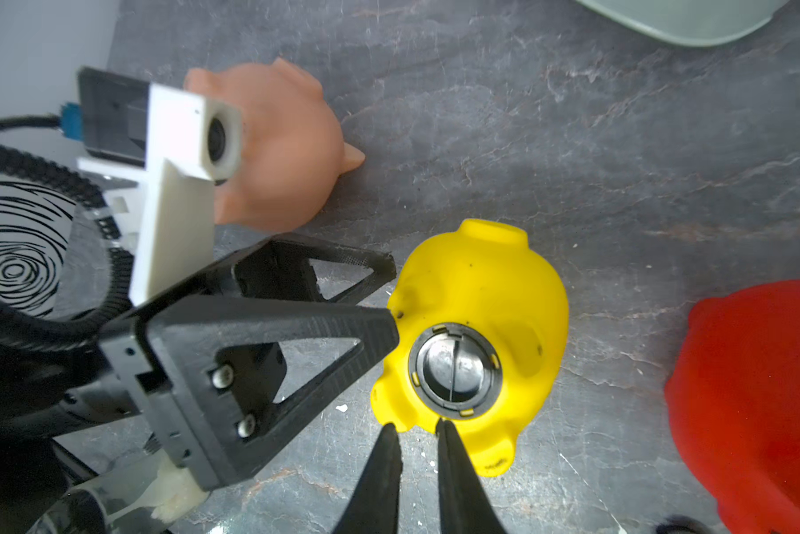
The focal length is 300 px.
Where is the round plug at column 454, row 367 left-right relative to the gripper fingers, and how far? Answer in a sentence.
The TCP must translate sideways to align with the round plug at column 454, row 367, by 1.7 centimeters right.
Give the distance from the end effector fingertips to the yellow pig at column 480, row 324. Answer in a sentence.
Measured at the fingertips, my distance to the yellow pig at column 480, row 324 is 5.7 centimeters.
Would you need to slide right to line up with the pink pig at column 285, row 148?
No.
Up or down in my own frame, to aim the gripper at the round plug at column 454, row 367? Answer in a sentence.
In the gripper frame, the vertical direction toward the round plug at column 454, row 367 is down.
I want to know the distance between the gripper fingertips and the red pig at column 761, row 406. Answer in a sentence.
From the fingertips, the distance to the red pig at column 761, row 406 comes to 13.8 centimeters.
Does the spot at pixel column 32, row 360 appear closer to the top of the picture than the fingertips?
Yes.
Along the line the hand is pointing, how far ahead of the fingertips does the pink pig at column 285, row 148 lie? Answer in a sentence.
Along the tool axis, the pink pig at column 285, row 148 sits beyond the tool tip by 14.6 centimeters.
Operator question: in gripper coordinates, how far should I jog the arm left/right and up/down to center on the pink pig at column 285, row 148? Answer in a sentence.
Aligning the claw with the pink pig at column 285, row 148 in gripper coordinates takes 8.9 centimeters left and 6.4 centimeters up.
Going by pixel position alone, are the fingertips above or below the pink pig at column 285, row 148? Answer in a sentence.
The fingertips appear below the pink pig at column 285, row 148 in the image.
